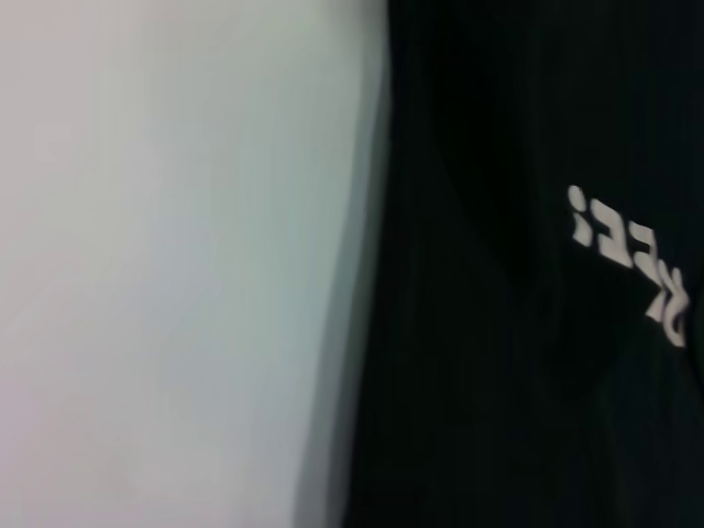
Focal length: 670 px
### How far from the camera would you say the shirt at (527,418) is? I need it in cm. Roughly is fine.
Around 27 centimetres.

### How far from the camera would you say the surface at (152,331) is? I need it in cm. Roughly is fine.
17 centimetres or so.

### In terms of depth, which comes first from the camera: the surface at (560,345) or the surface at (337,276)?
The closer one is the surface at (337,276).

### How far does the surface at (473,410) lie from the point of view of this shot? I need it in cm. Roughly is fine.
Somewhere near 24 centimetres.

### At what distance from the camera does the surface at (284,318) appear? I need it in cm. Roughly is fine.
It's about 20 centimetres away.

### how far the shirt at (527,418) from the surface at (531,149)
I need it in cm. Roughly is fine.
Roughly 11 centimetres in a straight line.

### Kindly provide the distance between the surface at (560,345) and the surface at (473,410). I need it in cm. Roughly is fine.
Best guess: 7 centimetres.

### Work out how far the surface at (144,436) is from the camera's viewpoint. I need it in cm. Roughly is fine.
16 centimetres or so.

